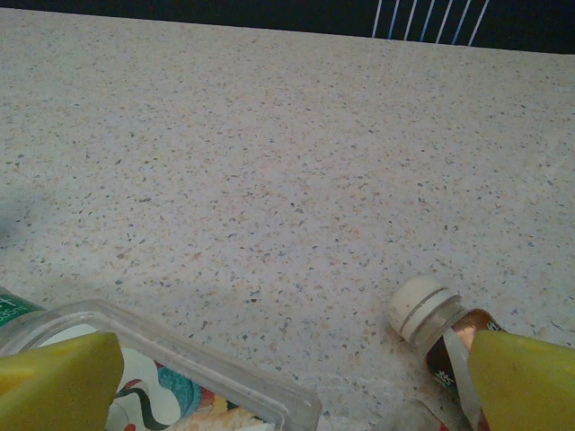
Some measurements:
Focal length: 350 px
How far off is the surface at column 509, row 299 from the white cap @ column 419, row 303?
I'd say 2.9 inches.
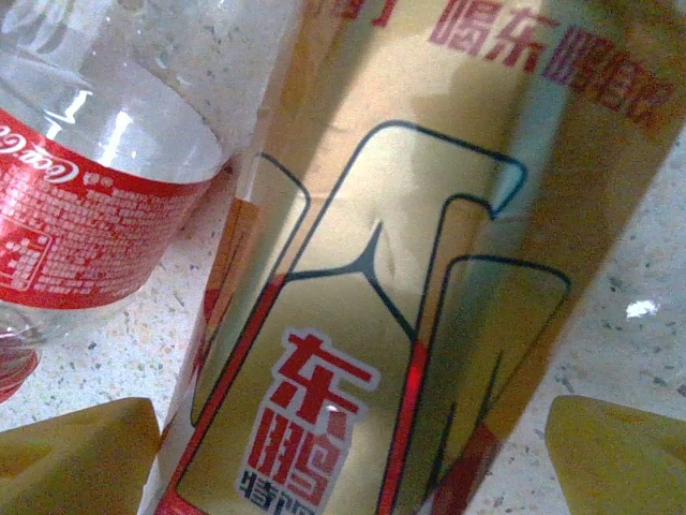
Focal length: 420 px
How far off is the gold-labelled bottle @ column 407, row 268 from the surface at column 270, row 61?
I'd say 3.5 inches.
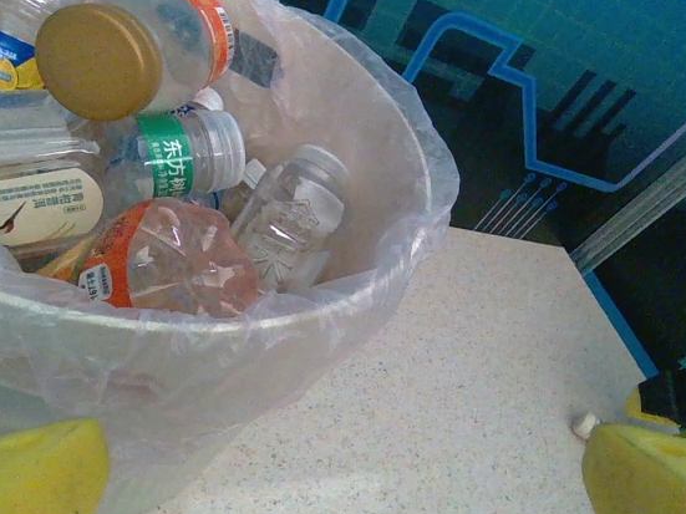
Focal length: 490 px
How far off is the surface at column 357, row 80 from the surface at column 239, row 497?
I'd say 13.1 inches.
